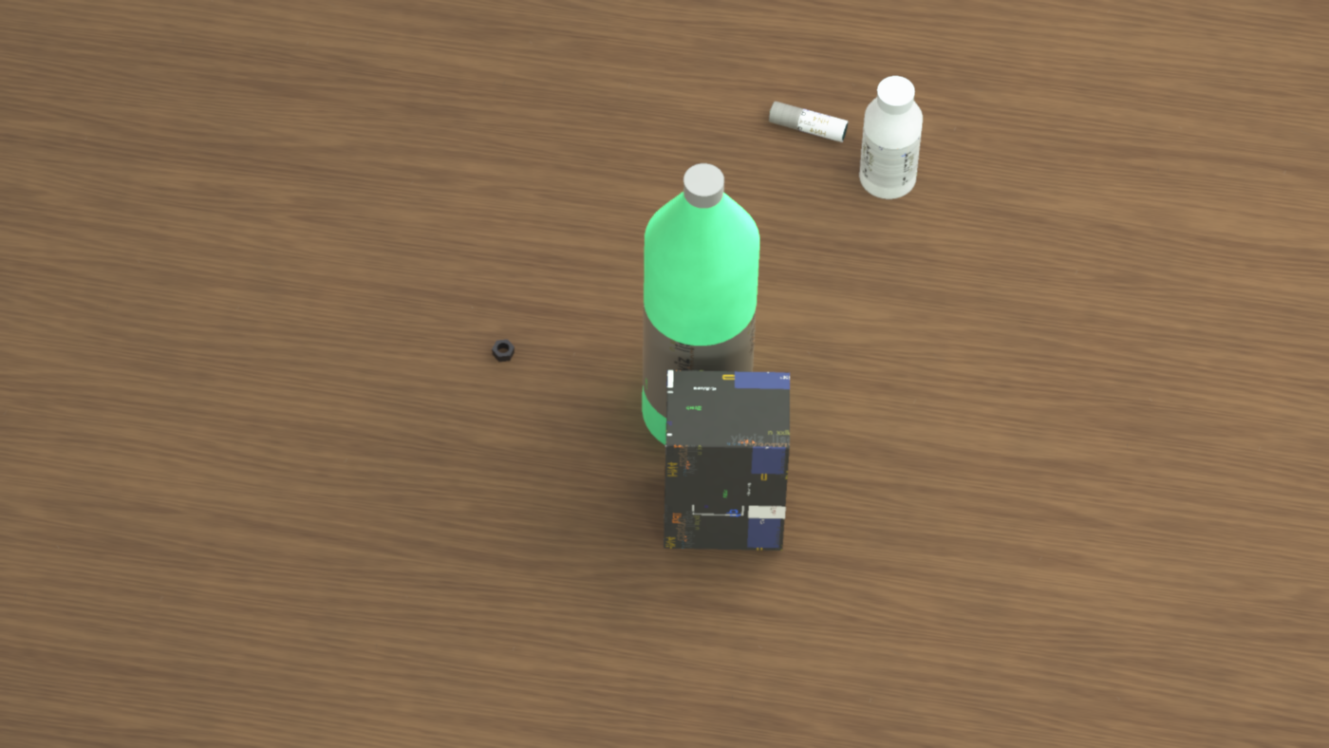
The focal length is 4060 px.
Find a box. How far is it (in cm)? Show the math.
Location: (726, 459)
Edges: (666, 459), (788, 461)
Size in the image = sqrt((788 - 666)^2 + (461 - 459)^2) = 122 px
Physical size ≈ 9.4 cm
Distance from the camera = focal length * physical size / size in the image = 4060 * 9.4 / 122 = 312.8 cm
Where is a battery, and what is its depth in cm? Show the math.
Location: (808, 121)
Edges: (770, 111), (846, 132)
Size in the image = sqrt((846 - 770)^2 + (132 - 111)^2) = 79 px
Physical size ≈ 6.7 cm
Distance from the camera = focal length * physical size / size in the image = 4060 * 6.7 / 79 = 344.3 cm
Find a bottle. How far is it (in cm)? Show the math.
Location: (697, 289)
Edges: (643, 303), (755, 306)
Size in the image = sqrt((755 - 643)^2 + (306 - 303)^2) = 112 px
Physical size ≈ 8.6 cm
Distance from the camera = focal length * physical size / size in the image = 4060 * 8.6 / 112 = 311.8 cm
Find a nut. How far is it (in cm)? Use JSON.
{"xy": [500, 345], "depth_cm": 331.7}
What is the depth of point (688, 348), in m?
3.143
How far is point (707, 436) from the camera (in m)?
3.096
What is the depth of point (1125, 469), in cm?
326.3
